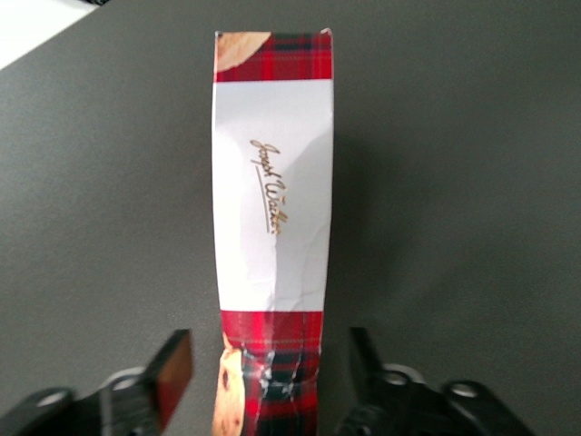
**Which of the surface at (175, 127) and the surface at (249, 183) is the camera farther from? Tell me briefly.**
The surface at (175, 127) is the farther one.

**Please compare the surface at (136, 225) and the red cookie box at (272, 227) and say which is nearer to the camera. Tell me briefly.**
The red cookie box at (272, 227) is the nearer one.

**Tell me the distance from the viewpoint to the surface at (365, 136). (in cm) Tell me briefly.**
Maybe 19.3 centimeters.

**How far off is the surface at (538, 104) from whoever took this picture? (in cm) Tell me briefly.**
About 18.7 centimeters from the camera.

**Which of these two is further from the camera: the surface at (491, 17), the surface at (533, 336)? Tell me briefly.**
The surface at (491, 17) is the more distant one.

